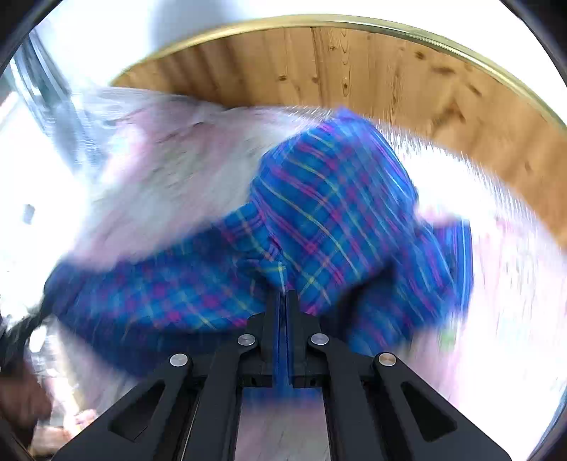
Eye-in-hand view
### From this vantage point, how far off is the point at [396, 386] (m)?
0.050

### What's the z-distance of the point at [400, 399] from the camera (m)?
0.044

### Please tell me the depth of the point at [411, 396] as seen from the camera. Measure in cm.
4.8

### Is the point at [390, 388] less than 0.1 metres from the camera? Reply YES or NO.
YES

